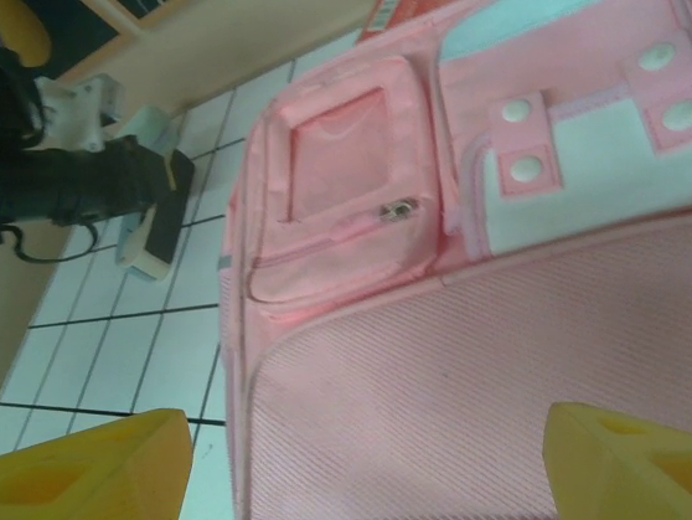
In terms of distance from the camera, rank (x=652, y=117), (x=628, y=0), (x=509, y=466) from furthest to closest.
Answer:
1. (x=628, y=0)
2. (x=652, y=117)
3. (x=509, y=466)

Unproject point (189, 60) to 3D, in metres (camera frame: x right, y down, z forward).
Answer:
(-0.205, -0.261, 0.636)

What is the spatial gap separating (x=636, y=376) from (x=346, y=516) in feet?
0.384

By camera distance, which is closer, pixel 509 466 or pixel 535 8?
pixel 509 466

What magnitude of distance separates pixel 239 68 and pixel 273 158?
14.67 inches

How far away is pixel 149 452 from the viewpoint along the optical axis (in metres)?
0.079

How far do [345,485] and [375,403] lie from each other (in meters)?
0.033

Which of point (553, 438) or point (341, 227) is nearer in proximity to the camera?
point (553, 438)

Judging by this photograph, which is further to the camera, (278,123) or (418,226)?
(278,123)

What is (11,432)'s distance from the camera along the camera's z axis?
568 millimetres

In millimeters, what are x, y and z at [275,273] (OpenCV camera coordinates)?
(-38, 7, 265)

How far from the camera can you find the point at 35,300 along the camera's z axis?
2.281ft

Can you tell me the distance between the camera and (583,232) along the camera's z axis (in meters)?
0.188

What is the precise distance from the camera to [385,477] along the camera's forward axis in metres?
0.186

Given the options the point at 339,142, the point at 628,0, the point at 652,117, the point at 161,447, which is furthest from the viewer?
the point at 339,142

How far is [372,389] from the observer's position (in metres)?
0.200

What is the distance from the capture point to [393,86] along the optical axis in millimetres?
291

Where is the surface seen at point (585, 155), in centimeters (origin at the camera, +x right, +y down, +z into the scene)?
(10.2, -4.4, 20.5)

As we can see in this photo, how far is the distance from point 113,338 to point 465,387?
45.4 cm

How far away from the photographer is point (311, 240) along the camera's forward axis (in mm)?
263

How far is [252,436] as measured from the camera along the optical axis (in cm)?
22.4

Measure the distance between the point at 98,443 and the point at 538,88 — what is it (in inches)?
9.28

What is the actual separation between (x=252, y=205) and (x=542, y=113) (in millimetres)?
178
